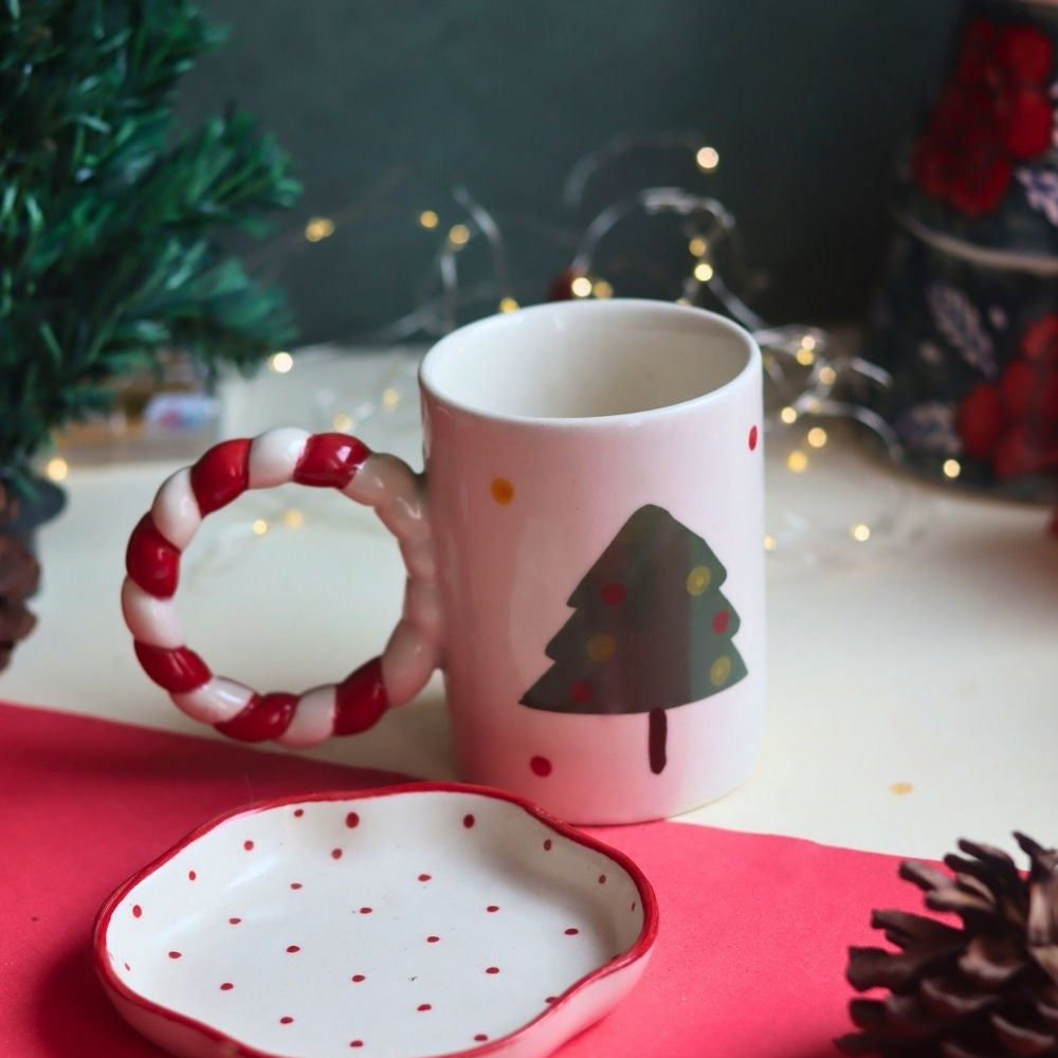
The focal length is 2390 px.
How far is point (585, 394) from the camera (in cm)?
59.1
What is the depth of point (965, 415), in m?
0.698
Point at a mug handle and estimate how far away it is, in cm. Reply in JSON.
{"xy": [220, 492], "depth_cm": 54.7}
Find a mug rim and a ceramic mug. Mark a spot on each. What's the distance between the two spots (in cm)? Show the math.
Mug rim: pixel (602, 310), depth ≈ 58.3 cm
Ceramic mug: pixel (534, 559), depth ≈ 53.6 cm
Gap across the image ≈ 6.2 cm
Depth gap = 58.3 − 53.6 = 4.7 cm
Distance = √(gap across the image² + depth gap²) = √(6.2² + 4.7²) = 7.8 cm
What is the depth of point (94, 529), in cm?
71.5
